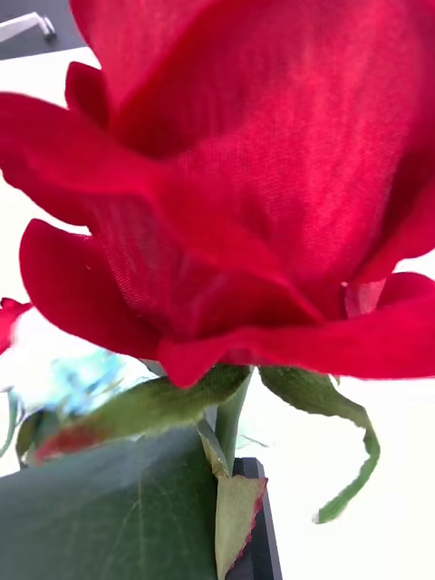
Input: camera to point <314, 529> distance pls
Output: Point <314, 529> has a depth from the camera of 9 in.
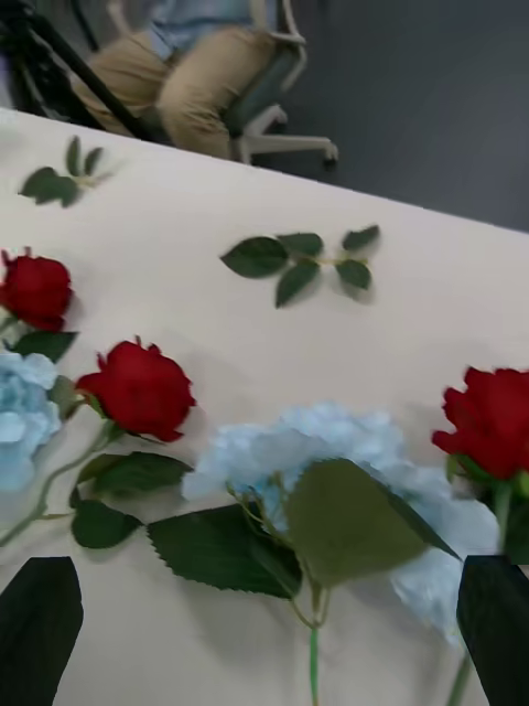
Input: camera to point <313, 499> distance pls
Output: Point <313, 499> has a depth from the camera of 9 in.
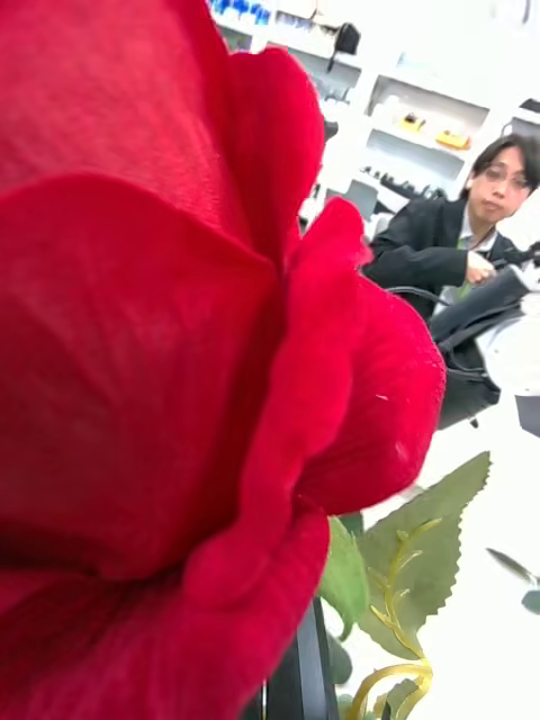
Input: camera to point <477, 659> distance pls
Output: Point <477, 659> has a depth from the camera of 18 in.
